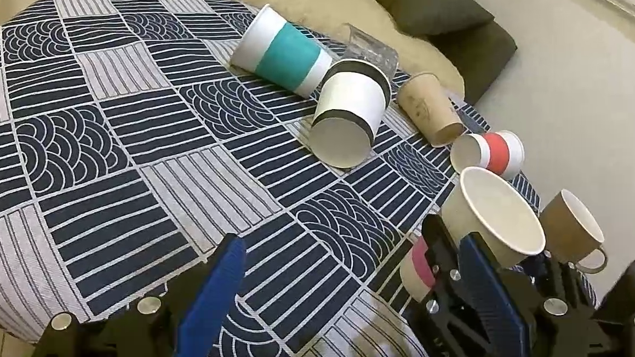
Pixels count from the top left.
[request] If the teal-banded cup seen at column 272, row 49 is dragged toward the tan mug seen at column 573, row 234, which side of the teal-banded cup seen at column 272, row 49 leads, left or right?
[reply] right
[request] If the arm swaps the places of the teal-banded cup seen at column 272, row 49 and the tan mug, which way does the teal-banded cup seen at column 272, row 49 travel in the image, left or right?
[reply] right
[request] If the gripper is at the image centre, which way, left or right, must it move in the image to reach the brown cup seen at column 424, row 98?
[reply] right
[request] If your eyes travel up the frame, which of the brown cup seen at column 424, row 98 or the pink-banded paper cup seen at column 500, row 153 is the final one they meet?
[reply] the brown cup
